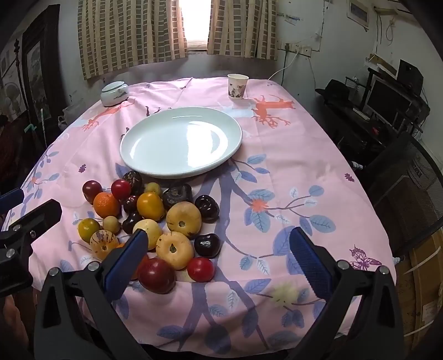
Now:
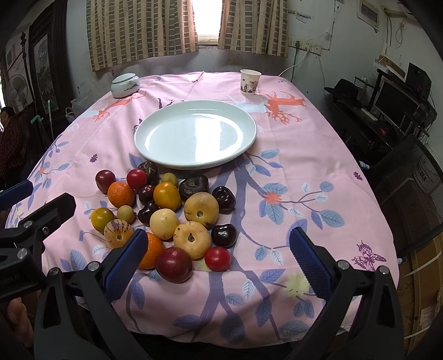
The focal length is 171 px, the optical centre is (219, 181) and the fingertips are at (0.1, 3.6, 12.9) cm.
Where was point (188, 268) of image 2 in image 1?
[169, 279]
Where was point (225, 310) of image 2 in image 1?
[208, 321]
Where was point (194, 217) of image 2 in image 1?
[176, 227]
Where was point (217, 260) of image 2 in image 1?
[199, 271]
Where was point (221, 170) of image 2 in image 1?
[206, 177]
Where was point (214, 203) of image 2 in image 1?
[195, 213]
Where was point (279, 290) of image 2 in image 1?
[265, 300]
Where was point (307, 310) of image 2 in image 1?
[296, 320]
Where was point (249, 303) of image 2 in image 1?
[234, 314]
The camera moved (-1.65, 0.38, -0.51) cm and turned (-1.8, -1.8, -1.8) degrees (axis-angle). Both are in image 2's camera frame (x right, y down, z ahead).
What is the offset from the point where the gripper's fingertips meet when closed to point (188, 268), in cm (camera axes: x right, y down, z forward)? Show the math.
In image 1: (169, 279)
Lens distortion: too large to triangulate
Depth by eye ~ 15.8 cm
Right of the camera ~ -3.2 cm
Down from the camera ~ 9.0 cm
From the fingertips = (right, down, depth) - fingertips = (-3.2, 9.0, 15.8) - (0.1, 3.6, 12.9) = (-3.3, 5.4, 2.9) cm
Between the fingers? no
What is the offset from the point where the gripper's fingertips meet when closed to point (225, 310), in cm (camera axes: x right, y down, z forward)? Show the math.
In image 1: (208, 321)
Lens distortion: too large to triangulate
Depth by eye ~ 13.1 cm
Right of the camera ~ 0.6 cm
Down from the camera ~ 12.6 cm
From the fingertips = (right, down, depth) - fingertips = (0.6, 12.6, 13.1) - (0.1, 3.6, 12.9) = (0.5, 9.0, 0.2) cm
Between the fingers? no
